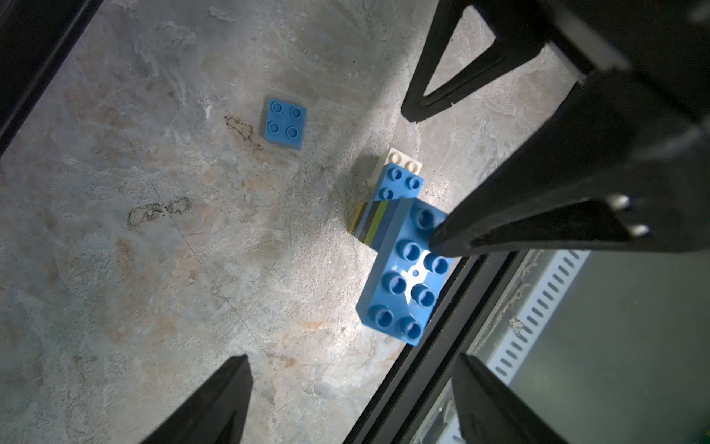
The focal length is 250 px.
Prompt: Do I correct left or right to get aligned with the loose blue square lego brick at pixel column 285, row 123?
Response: Left, that's it.

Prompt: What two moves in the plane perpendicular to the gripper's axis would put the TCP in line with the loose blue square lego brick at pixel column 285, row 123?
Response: You'd move 0.057 meters left and 0.065 meters up.

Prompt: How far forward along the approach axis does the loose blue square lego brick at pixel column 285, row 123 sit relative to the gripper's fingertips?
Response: 0.169 meters along the approach axis.

